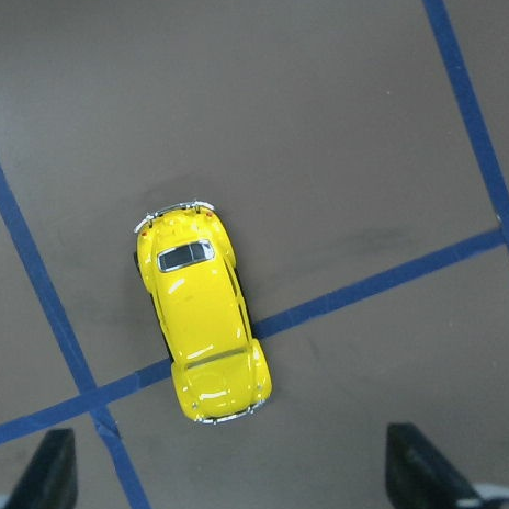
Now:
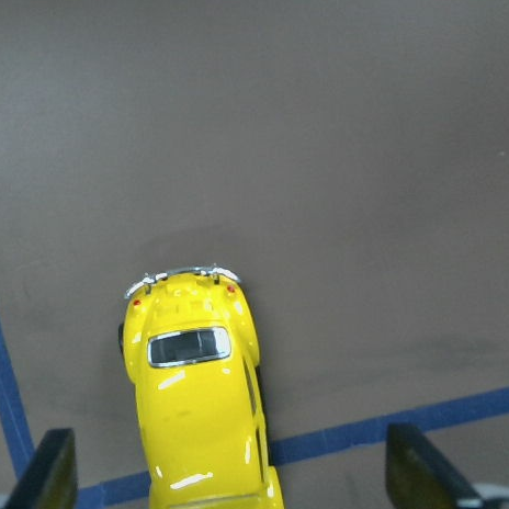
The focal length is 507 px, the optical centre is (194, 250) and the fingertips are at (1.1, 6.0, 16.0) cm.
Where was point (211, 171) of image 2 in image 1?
[182, 134]
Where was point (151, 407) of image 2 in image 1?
[165, 301]
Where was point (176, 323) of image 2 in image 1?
[174, 241]
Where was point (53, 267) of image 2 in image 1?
[78, 220]
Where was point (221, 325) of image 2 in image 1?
[205, 238]
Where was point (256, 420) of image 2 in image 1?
[238, 299]
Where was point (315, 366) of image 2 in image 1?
[276, 265]
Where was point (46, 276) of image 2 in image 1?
[74, 228]
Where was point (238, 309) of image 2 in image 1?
[216, 228]
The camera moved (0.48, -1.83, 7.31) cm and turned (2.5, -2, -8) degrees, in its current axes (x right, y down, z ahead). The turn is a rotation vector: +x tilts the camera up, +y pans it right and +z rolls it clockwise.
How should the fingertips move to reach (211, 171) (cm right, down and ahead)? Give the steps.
Match in image 1: (182, 134)
Lens distortion: small
With the camera's turn undone = (182, 134) rotated by (-2.5, 2, 8) degrees = (214, 158)
Disparity in y = 158 - 171 = -13 px
Pixels from centre = 158 - 250 = -92 px
Depth = (focal length * move down - pixels from centre * move ahead) / disparity = (507 * (-1.83) - (-92) * 7.31) / (-13) = (-927.81 - (-672.52)) / (-13) = -255.29 / (-13) = 19.6 cm
Right of the camera = (x - centre x) * depth / focal length = (211 - 194) * 19.6 / 507 = 0.7 cm
Down from the camera = (y - centre y) * depth / focal length = (171 - 250) * 19.6 / 507 = -3.1 cm
Offset = (right, down, depth) - fingertips = (0.7, -3.1, 19.6) - (1.1, 6.0, 16.0) = (-0.4, -9.1, 3.6) cm
Is that point where the fingertips would close? no
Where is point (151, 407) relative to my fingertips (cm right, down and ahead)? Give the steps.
Match in image 1: (165, 301)
Lens distortion: small
With the camera's turn undone = (165, 301) rotated by (-2.5, 2, 8) degrees = (174, 320)
Disparity in y = 320 - 407 = -87 px
Pixels from centre = 320 - 250 = 70 px
Depth = (focal length * move down - pixels from centre * move ahead) / disparity = (507 * (-1.83) - 70 * 7.31) / (-87) = (-927.81 - 511.7) / (-87) = -1439.51 / (-87) = 16.5 cm
Right of the camera = (x - centre x) * depth / focal length = (151 - 194) * 16.5 / 507 = -1.4 cm
Down from the camera = (y - centre y) * depth / focal length = (407 - 250) * 16.5 / 507 = 5.1 cm
Offset = (right, down, depth) - fingertips = (-1.4, 5.1, 16.5) - (1.1, 6.0, 16.0) = (-2.5, -0.9, 0.5) cm
Is that point where the fingertips would close? maybe
